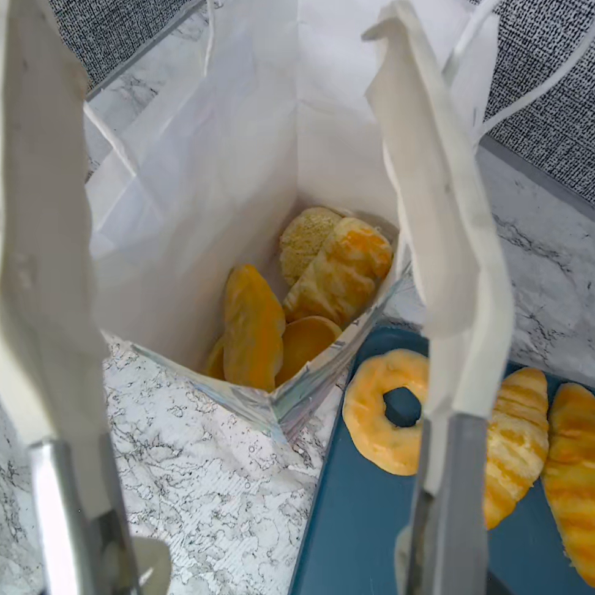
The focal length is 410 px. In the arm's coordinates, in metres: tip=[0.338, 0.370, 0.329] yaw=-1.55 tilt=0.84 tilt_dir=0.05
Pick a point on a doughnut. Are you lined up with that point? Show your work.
Doughnut: at (377, 420)
Where the gripper would land, going straight down: (286, 500)
Gap right in the picture ≈ 0.083 m
Gap up in the picture ≈ 0.062 m
Picture right, in the arm's axes = (cos(yaw), sin(yaw)) = (cos(-1.55), sin(-1.55)) = (0.021, -1.000)
Picture up, in the arm's axes = (-sin(yaw), cos(yaw)) = (1.000, 0.021)
Move = gap right × picture right + gap up × picture up = 0.083 × (0.021, -1.000) + 0.062 × (1.000, 0.021) = (0.064, -0.082) m
Goal = tip + move = (0.338, 0.370) + (0.064, -0.082) = (0.402, 0.288) m
Length of the move = √(0.064² + (-0.082)²) = 0.104 m
Lined up (within 0.02 m)? 0.104 ≥ 0.02, so no
